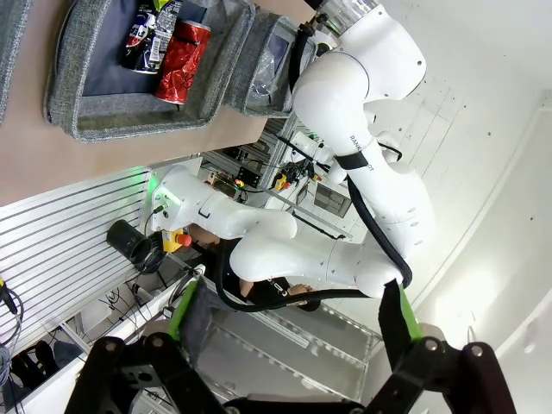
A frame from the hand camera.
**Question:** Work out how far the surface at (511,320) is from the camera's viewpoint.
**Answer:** 1.80 m

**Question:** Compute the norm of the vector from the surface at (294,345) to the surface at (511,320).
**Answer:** 2.23 m

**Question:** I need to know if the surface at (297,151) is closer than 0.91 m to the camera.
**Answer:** no

